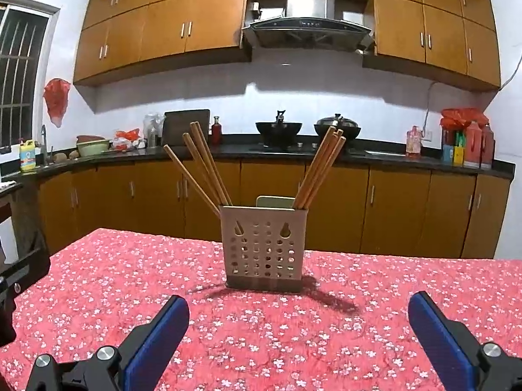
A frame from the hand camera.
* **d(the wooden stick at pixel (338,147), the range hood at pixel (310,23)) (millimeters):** 1557
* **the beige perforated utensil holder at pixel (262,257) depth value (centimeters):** 40.9
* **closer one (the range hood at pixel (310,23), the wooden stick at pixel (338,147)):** wooden stick
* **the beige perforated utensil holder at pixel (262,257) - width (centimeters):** 12.8
